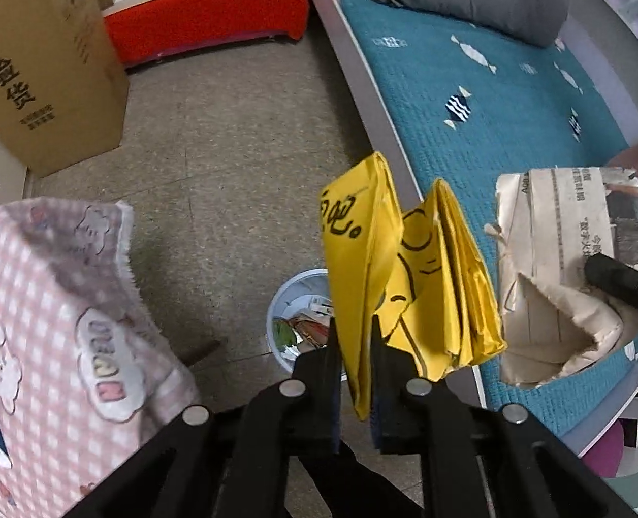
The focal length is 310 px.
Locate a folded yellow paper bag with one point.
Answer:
(398, 274)

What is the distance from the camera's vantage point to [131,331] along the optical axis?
0.787 feet

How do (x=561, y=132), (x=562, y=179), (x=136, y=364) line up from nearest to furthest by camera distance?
1. (x=562, y=179)
2. (x=136, y=364)
3. (x=561, y=132)

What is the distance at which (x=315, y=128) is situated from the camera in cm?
105.1

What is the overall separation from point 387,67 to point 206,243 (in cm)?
70.6

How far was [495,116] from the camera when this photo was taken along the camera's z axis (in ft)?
2.121

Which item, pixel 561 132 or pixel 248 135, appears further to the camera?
pixel 248 135

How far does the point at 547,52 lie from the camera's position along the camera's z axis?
2.675 ft

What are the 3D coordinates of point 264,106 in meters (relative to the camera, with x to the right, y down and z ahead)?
(-0.211, -0.559, 1.047)

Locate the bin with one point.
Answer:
(288, 311)

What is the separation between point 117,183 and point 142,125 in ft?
0.806

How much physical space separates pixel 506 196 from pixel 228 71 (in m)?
1.239

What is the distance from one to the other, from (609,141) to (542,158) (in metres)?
0.573

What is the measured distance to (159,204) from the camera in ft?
3.010

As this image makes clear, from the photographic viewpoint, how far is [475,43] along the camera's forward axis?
28.51 inches

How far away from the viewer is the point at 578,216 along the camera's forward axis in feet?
0.463

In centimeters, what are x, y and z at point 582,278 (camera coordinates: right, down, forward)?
(15.0, 1.3, 13.1)

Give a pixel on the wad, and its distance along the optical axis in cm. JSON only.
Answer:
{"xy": [566, 264], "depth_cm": 14.1}

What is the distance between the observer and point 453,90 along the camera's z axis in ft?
2.116

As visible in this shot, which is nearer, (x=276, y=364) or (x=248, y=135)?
(x=276, y=364)
